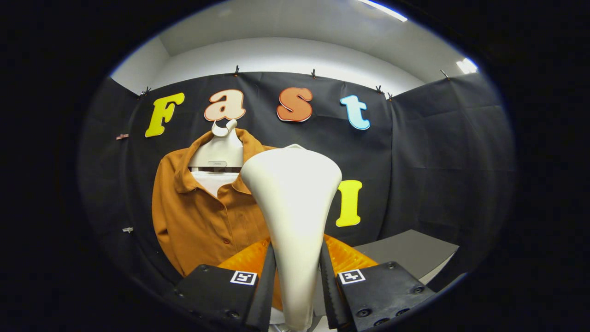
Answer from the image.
Can you tell how far the grey table at [410, 253] is from the camera (inches)? No need to be exact. -> 13 inches
Can you tell how far the spot at [197, 255] is from the camera (inches)? No need to be exact. -> 9 inches
Can you tell how far the spot at [302, 105] is from the camera (inches)? No need to be exact. -> 31 inches
Can you tell how far the spot at [345, 68] is from the camera (inches)? No need to be exact. -> 42 inches
Can you tell how far the spot at [213, 185] is from the camera (inches)? No need to be exact. -> 12 inches
